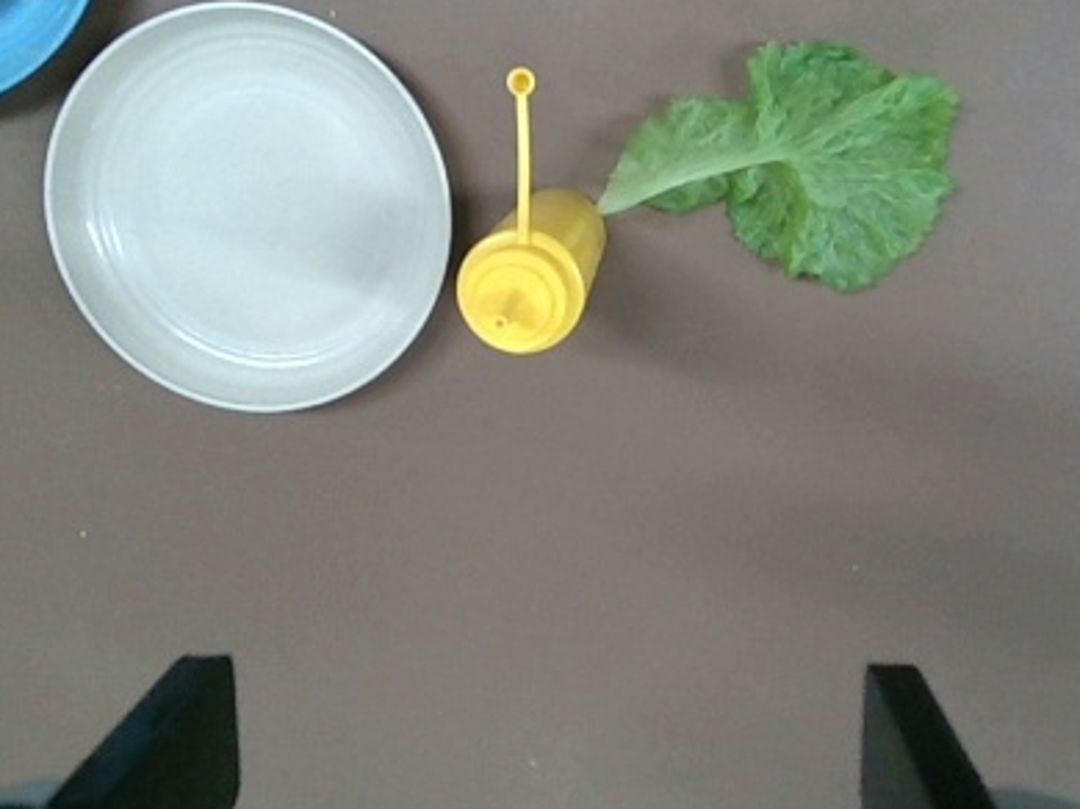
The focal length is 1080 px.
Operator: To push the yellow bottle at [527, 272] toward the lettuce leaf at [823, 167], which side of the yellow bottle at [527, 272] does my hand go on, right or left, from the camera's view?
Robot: left
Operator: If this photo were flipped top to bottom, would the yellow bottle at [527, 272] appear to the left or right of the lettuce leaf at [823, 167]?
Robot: left
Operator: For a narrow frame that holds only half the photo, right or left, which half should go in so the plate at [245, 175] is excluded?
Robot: right
